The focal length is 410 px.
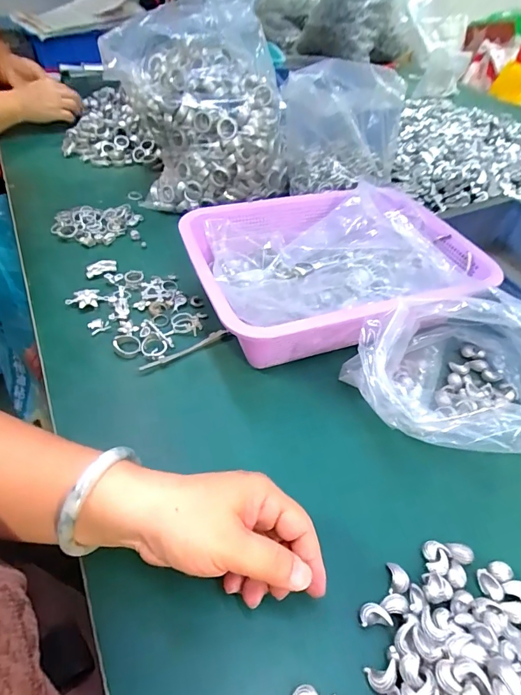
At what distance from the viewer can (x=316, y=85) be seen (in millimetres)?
528

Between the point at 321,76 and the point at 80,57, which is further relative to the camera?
the point at 80,57

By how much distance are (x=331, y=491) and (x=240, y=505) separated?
12.9 centimetres

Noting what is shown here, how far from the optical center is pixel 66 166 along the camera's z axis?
0.732 m

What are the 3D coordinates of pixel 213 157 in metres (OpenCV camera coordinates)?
(-0.064, -0.257, 0.557)

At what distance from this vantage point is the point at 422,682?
23.5 cm

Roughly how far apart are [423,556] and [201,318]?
1.023 feet

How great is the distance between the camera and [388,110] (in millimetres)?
576

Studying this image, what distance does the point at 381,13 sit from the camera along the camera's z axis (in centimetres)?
117.0

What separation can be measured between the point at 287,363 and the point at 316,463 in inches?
4.23

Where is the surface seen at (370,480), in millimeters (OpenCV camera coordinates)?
(93, 112, 349)

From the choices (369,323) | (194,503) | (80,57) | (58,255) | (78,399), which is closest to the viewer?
(194,503)

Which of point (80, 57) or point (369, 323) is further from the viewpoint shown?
point (80, 57)

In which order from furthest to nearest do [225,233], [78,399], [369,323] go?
1. [225,233]
2. [78,399]
3. [369,323]

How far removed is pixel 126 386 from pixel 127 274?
172 mm

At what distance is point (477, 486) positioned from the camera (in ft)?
1.102

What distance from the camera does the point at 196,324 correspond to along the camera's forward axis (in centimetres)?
45.0

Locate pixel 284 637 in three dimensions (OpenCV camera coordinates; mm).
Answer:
(15, 183, 262)

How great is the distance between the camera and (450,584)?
0.281 metres

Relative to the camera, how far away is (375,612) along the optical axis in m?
0.268

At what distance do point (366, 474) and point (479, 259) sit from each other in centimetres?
26.7

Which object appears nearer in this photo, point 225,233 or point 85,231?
point 225,233

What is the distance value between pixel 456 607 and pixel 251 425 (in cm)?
20.5
